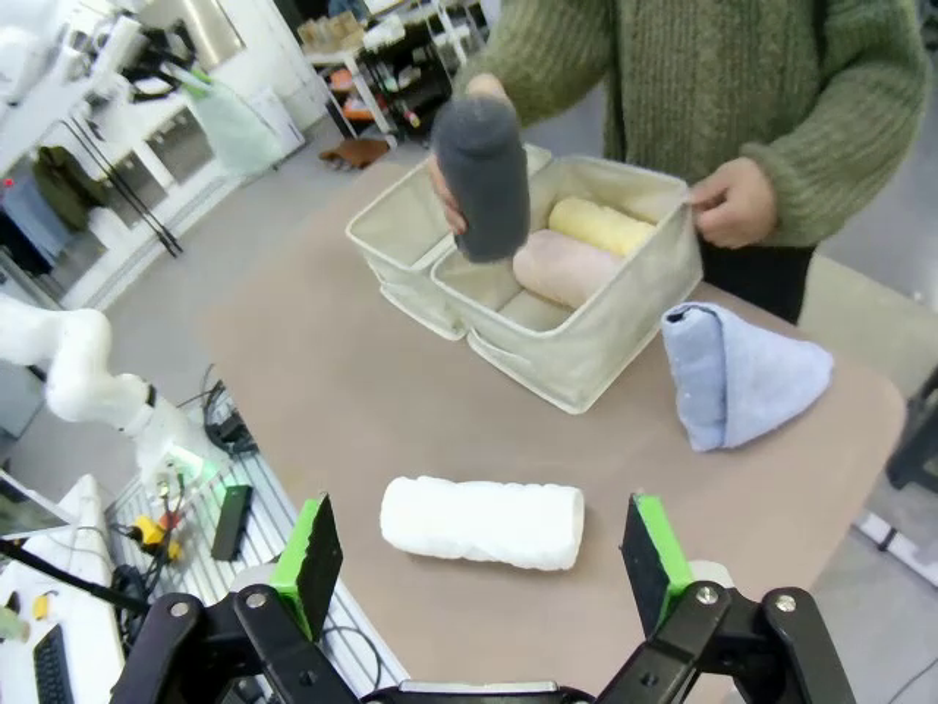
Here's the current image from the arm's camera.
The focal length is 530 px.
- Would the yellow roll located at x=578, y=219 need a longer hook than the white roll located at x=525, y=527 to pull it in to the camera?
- yes
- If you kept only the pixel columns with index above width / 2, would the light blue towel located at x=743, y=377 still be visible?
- yes
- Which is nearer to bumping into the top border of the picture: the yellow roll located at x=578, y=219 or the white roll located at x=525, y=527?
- the yellow roll
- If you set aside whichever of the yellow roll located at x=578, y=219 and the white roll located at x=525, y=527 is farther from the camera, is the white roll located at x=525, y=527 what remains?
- yes
